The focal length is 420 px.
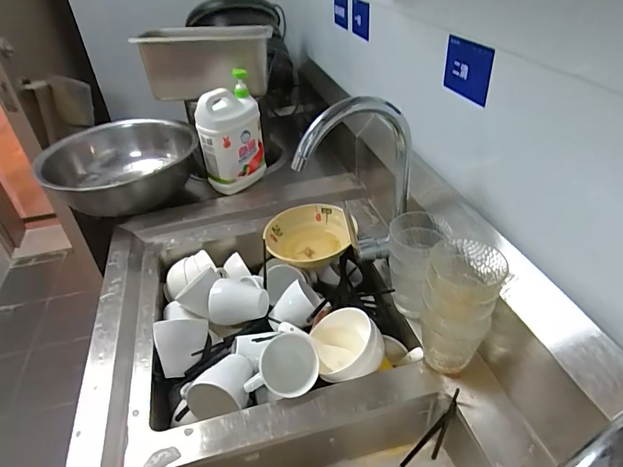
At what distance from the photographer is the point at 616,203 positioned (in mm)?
1065

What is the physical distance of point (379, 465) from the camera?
624mm

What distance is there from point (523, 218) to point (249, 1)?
3.236ft

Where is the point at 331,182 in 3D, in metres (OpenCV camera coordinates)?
(0.049, -0.122, 1.002)

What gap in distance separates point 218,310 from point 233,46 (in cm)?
58.4

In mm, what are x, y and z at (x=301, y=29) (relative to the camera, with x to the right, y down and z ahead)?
(-32, -673, 1387)

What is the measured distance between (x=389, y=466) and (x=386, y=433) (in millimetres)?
52

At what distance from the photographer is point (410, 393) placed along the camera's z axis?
57.7cm

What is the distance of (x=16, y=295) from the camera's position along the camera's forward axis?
2058 millimetres

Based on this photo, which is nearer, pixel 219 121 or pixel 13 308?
pixel 219 121

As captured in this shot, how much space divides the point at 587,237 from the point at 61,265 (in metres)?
2.258

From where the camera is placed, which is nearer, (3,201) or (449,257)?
(449,257)

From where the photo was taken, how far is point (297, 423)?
550mm

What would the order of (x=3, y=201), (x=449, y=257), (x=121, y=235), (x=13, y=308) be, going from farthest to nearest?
(x=3, y=201)
(x=13, y=308)
(x=121, y=235)
(x=449, y=257)

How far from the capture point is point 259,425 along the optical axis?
1.794 ft

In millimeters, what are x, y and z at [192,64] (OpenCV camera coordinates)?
(-266, -378, 939)

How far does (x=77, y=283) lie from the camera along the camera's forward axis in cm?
215.4

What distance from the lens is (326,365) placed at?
2.060 feet

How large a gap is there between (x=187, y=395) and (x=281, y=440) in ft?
0.533

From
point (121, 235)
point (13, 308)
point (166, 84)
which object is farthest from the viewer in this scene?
point (13, 308)

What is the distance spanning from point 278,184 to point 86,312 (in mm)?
1253

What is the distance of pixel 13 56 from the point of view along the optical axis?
3.525 feet
